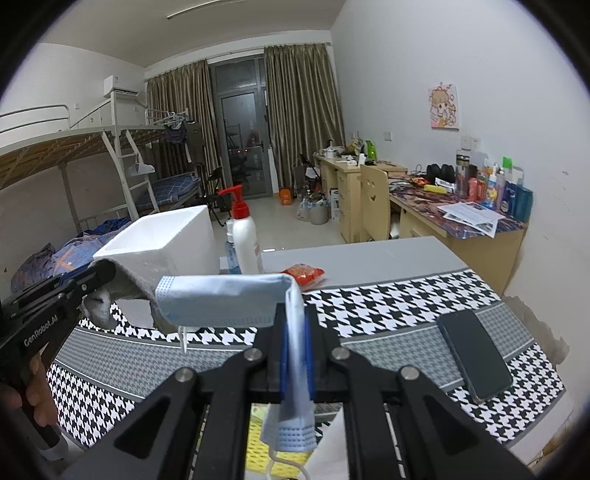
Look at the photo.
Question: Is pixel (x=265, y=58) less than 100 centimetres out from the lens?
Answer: No.

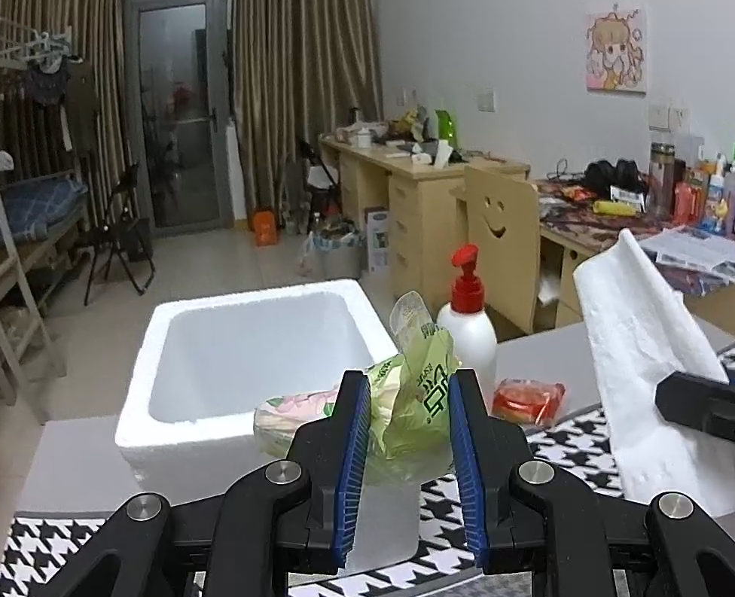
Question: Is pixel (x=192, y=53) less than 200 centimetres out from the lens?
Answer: No.

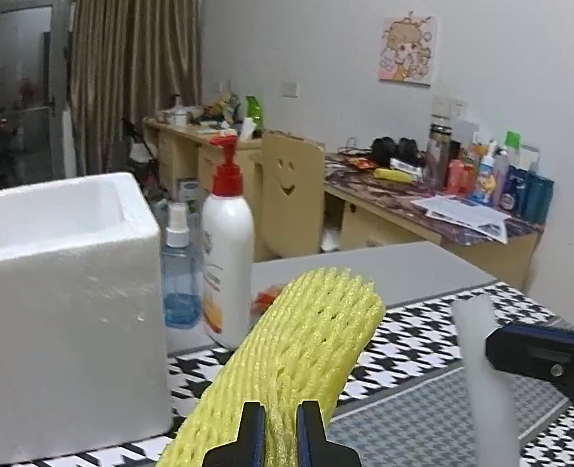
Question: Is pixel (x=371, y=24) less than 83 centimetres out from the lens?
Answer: No.

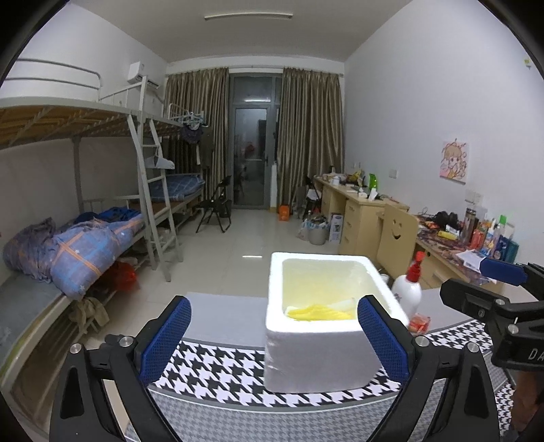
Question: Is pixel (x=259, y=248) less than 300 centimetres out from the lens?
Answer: Yes.

